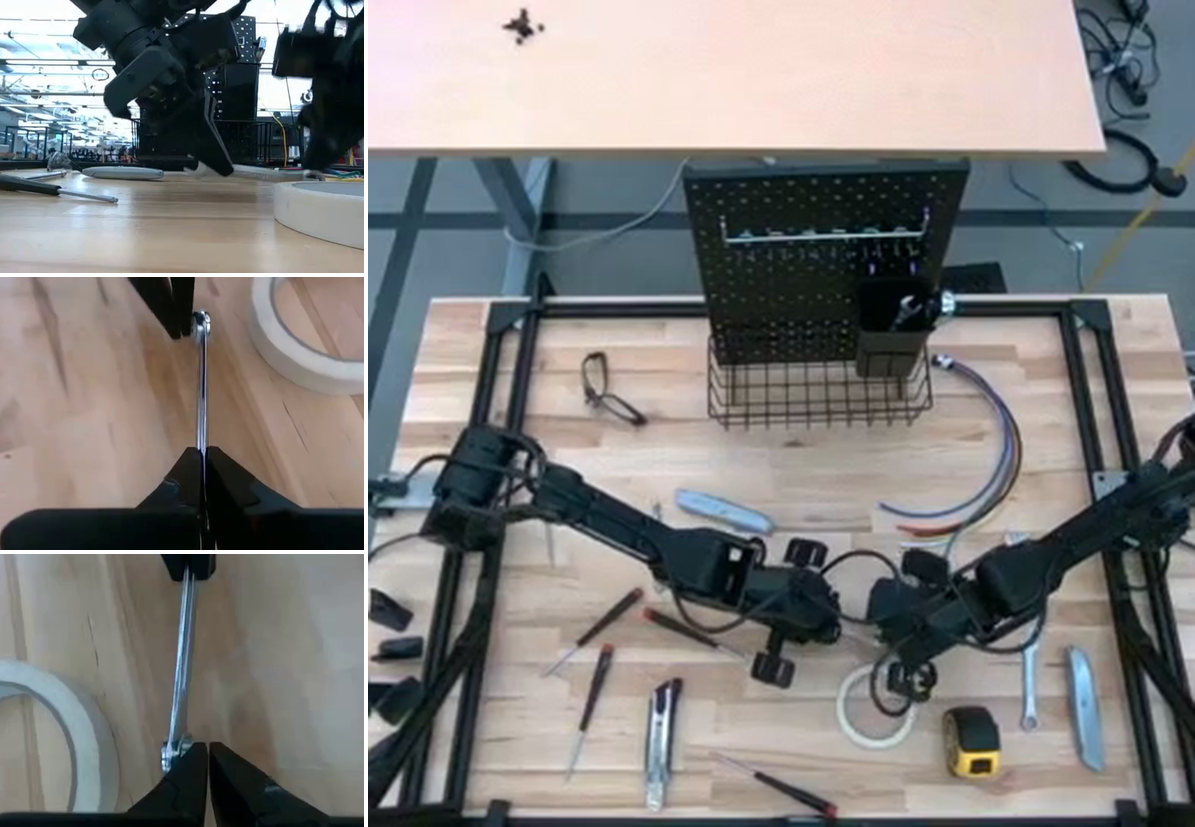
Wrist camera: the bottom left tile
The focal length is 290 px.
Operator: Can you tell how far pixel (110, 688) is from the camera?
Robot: 0.136m
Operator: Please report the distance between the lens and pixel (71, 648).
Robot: 0.143m
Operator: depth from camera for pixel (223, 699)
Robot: 0.126m
